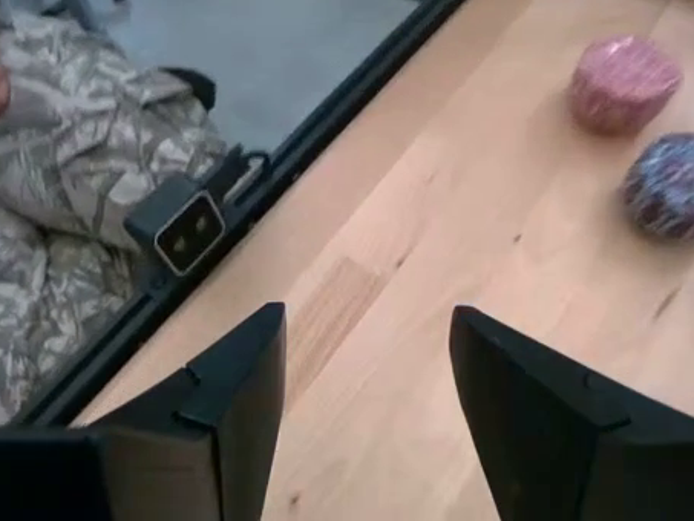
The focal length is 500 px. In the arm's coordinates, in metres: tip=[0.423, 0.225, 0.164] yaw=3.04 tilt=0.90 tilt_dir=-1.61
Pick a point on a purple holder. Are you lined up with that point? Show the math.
Purple holder: at (693, 184)
Spot straight below the gripper: (376, 452)
Error right in the picture ≈ 0.183 m
Error up in the picture ≈ 0.130 m
Picture right, in the arm's axes = (cos(yaw), sin(yaw)) = (cos(3.04), sin(3.04)) = (-0.995, 0.101)
Picture up, in the arm's axes = (-sin(yaw), cos(yaw)) = (-0.101, -0.995)
Move = error right × picture right + error up × picture up = 0.183 × (-0.995, 0.101) + 0.130 × (-0.101, -0.995) = (-0.195, -0.111) m
Target = tip + move = (0.423, 0.225) + (-0.195, -0.111) = (0.228, 0.114) m
Distance to move = √((-0.195)² + (-0.111)²) = 0.224 m
Lined up (within 0.02 m)? 0.224 ≥ 0.02, so no
